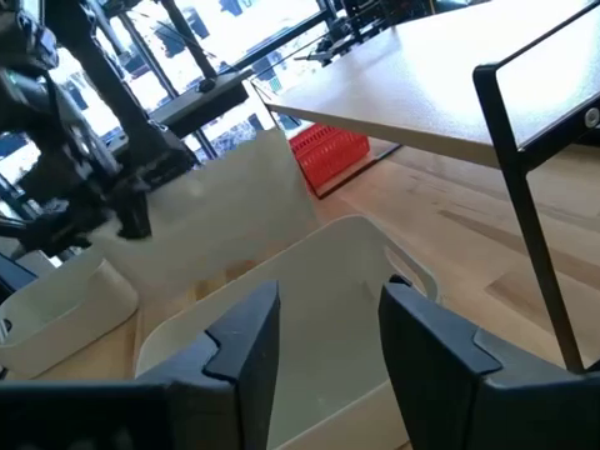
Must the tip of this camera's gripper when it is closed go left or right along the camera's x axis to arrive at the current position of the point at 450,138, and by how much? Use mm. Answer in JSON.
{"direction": "right", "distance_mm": 61}

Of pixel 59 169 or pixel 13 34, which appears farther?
pixel 59 169

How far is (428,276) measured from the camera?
0.708 ft

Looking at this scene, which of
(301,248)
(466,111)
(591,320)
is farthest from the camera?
(301,248)

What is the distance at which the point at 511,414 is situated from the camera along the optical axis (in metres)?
0.053

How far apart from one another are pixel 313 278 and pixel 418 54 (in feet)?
0.723

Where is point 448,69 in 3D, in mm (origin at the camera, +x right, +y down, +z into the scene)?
(104, -109, 284)

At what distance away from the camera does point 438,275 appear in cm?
33.7

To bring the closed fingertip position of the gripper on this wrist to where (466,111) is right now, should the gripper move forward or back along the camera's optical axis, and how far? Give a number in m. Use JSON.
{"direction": "forward", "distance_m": 0.096}

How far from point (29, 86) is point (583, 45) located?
388 mm

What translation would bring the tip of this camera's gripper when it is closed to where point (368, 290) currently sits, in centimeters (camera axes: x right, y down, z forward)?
(4.9, 3.7, 23.4)

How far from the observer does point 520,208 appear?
0.165 meters

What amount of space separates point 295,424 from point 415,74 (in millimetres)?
273

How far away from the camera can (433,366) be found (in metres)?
0.074

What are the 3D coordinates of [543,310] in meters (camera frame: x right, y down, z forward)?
(0.159, 0.056, 0.265)

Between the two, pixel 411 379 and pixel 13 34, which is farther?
pixel 13 34

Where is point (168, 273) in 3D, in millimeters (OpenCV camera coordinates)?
(-168, 62, 512)

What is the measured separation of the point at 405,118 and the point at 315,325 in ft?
0.622

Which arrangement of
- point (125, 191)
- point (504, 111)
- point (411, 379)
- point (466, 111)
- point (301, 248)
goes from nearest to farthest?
point (411, 379), point (504, 111), point (466, 111), point (301, 248), point (125, 191)

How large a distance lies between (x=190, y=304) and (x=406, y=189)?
0.977ft

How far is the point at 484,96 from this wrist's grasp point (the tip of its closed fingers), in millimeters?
94

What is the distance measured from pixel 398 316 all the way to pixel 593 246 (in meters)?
0.272

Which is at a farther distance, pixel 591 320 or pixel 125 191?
pixel 125 191

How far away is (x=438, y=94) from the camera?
0.811 ft

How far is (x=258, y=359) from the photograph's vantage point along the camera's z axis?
0.069 meters

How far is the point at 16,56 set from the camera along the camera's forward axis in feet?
1.067

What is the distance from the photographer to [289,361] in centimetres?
33.2
